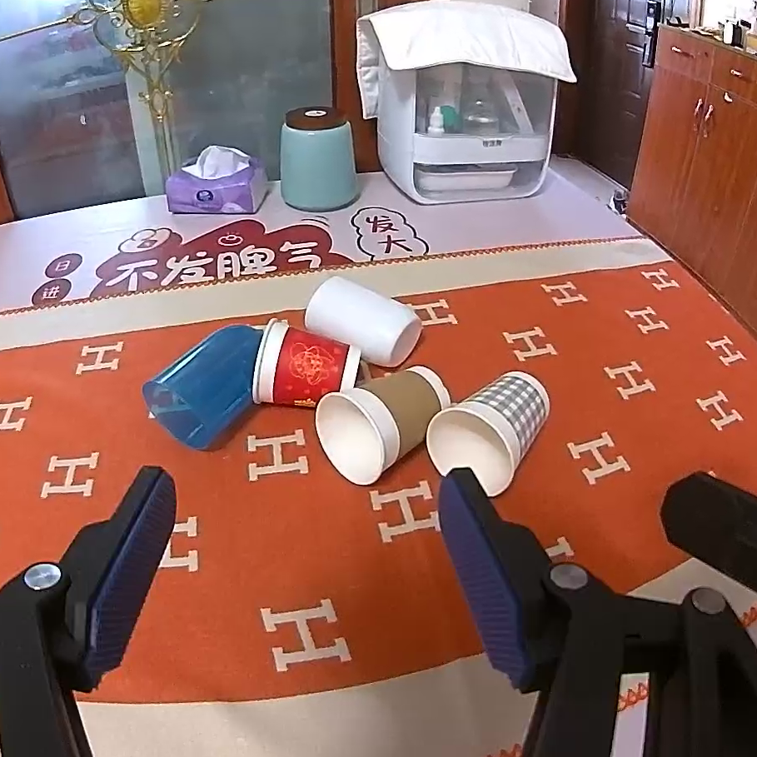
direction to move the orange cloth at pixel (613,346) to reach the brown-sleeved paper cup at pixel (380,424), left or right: left
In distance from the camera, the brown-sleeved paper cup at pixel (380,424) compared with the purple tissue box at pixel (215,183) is closer.
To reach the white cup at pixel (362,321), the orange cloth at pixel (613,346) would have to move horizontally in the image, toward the left.
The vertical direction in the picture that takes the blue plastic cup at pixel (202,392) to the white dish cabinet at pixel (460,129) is up.
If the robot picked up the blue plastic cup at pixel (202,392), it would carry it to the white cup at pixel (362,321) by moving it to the right in the frame.
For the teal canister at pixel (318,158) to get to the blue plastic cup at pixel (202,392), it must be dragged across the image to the left.
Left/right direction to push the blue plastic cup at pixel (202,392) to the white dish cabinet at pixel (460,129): right.
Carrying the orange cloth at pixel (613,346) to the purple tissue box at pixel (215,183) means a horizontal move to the left in the frame.
